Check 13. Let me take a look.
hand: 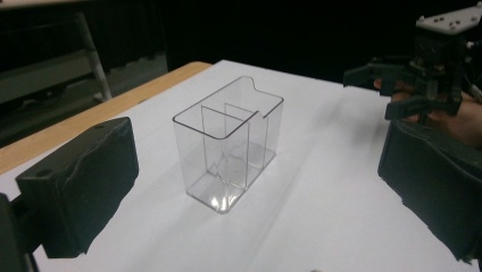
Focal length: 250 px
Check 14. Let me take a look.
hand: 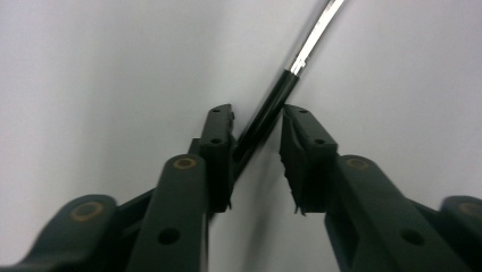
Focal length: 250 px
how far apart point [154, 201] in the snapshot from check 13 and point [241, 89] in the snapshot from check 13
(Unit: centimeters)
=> 16.9
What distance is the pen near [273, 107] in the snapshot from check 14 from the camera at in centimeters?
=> 10.3
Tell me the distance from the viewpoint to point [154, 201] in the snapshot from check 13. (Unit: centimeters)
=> 27.7
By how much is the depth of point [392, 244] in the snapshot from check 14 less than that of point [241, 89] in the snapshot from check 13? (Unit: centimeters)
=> 26.7
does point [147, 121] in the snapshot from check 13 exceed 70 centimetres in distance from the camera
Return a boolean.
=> False
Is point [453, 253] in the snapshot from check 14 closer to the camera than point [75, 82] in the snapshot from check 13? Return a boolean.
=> True
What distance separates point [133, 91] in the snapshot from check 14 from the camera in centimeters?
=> 10.4
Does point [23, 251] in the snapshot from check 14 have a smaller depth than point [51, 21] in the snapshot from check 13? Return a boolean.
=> True
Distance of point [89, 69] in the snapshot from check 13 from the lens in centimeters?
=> 155.7
